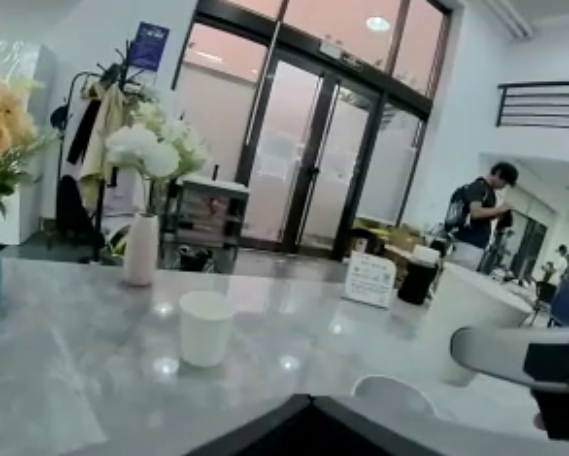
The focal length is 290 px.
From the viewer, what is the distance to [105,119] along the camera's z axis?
1.858m

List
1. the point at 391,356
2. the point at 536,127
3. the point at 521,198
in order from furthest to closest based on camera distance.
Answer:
the point at 521,198 → the point at 536,127 → the point at 391,356

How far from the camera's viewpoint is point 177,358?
1.112 feet

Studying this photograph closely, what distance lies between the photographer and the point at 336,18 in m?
3.401

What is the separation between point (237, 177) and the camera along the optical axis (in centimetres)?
343.0

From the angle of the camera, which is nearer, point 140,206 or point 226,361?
point 226,361

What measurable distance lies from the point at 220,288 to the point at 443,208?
4.630m

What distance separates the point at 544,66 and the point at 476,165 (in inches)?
84.42

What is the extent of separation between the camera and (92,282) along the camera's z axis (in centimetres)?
46.7

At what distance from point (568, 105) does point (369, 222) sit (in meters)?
3.701

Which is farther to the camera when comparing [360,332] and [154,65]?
[154,65]

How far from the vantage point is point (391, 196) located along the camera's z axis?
435.0 cm

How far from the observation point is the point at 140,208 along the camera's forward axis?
2.691 meters

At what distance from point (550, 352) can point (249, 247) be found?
3.626 metres

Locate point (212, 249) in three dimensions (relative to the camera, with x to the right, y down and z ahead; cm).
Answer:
(-81.6, 23.6, 329.0)

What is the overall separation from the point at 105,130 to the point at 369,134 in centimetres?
324.6

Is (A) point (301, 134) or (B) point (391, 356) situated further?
(A) point (301, 134)

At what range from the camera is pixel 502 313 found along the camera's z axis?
14.6cm

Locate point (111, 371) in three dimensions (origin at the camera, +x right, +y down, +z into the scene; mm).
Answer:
(-195, 156, 283)

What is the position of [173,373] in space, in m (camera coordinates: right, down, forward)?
(-0.131, 0.167, 0.309)

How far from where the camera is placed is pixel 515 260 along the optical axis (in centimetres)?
525.9

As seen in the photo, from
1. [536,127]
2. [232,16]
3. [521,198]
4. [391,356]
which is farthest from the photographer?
[521,198]

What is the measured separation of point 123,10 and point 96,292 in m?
3.175
